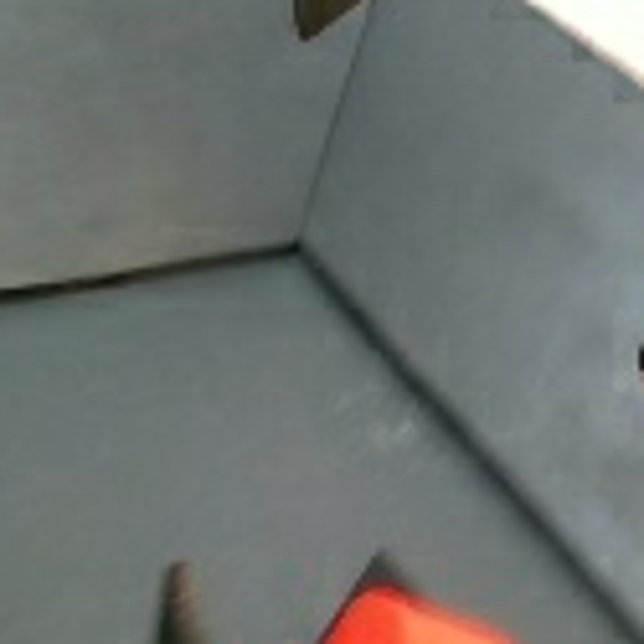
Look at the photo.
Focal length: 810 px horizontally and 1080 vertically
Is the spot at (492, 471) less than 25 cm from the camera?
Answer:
Nope.
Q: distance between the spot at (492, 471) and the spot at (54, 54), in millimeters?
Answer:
283 mm.
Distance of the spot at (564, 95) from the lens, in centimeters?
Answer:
49.5 cm.
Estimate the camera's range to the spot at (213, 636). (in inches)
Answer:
12.6 in.
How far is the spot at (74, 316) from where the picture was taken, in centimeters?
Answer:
42.8 cm.
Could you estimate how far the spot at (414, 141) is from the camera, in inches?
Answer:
20.6 in.
